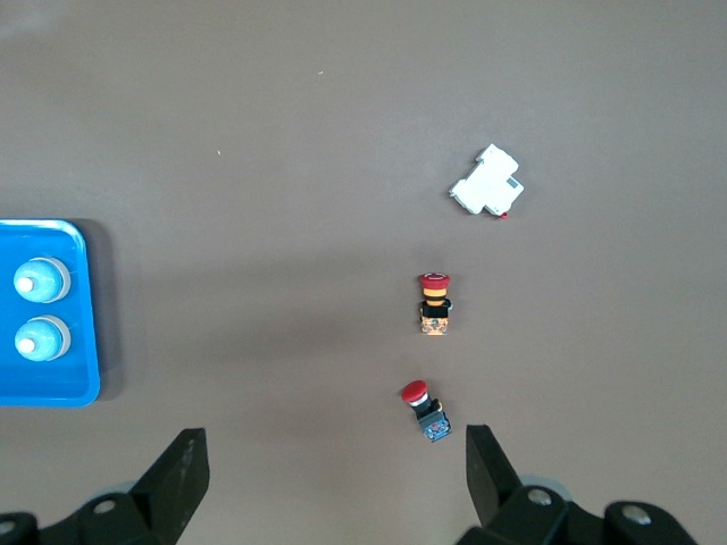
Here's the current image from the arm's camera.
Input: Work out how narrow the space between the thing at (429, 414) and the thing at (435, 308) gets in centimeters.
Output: 6.9 centimetres
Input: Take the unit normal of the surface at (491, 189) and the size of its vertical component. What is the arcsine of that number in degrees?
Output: 88°
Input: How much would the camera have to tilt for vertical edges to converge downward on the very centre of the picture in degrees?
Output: 10°
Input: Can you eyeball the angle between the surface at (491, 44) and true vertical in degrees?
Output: 90°
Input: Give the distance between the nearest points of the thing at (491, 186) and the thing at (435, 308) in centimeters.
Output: 8.4 centimetres
